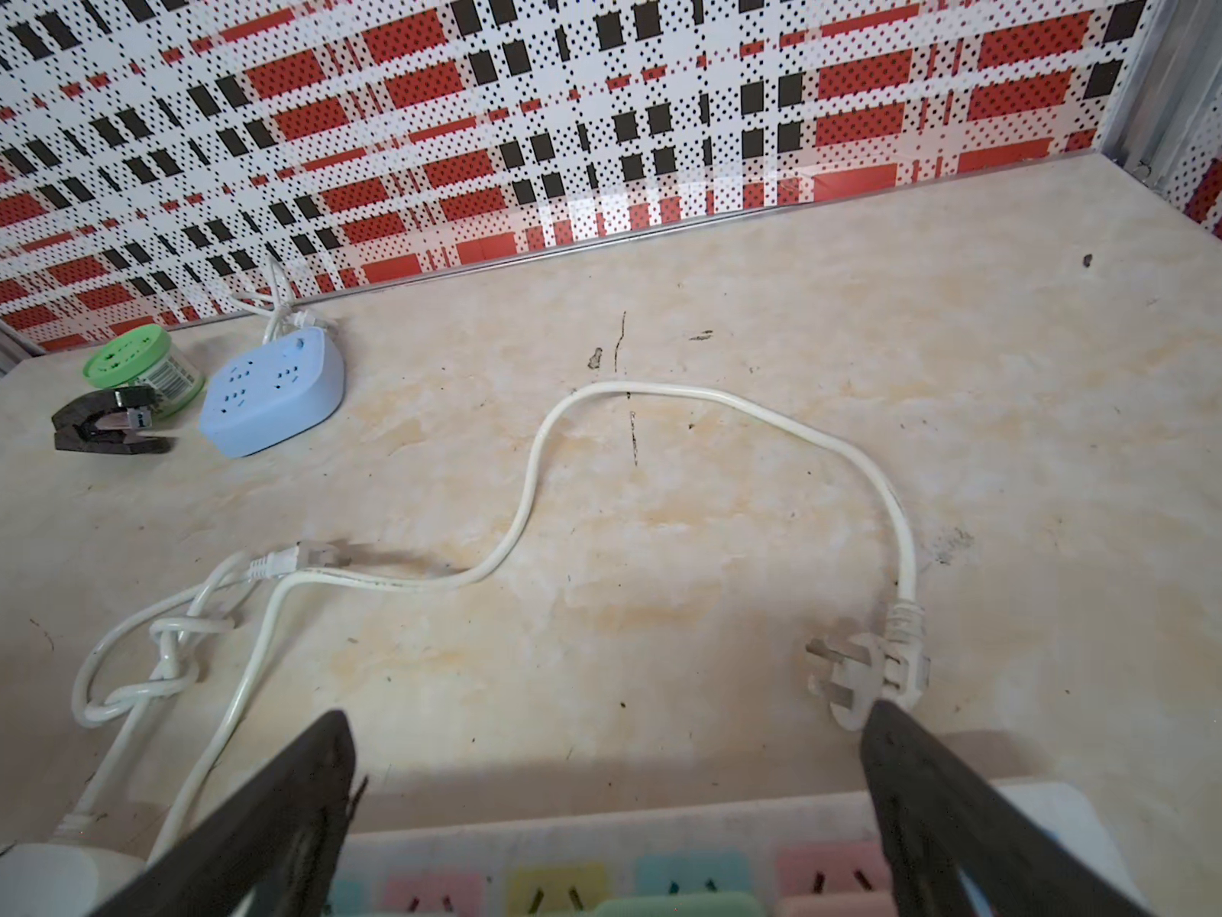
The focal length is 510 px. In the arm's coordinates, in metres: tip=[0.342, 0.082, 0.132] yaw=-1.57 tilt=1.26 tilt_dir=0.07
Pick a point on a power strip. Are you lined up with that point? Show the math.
Power strip: pixel (571, 835)
Spot straight below the gripper: (663, 843)
Error right in the image: about -0.030 m
Error up in the image: about 0.003 m
Image right, in the arm's axes = (cos(yaw), sin(yaw)) = (cos(-1.57), sin(-1.57)) = (0.001, -1.000)
Image up, in the arm's axes = (-sin(yaw), cos(yaw)) = (1.000, 0.001)
Move = error right * image right + error up * image up = -0.030 * (0.001, -1.000) + 0.003 * (1.000, 0.001) = (0.003, 0.030) m
Goal = tip + move = (0.342, 0.082) + (0.003, 0.030) = (0.345, 0.112) m
Length of the move = sqrt(0.003^2 + 0.030^2) = 0.030 m
Lined up (within 0.02 m)? 0.030 >= 0.02, so no
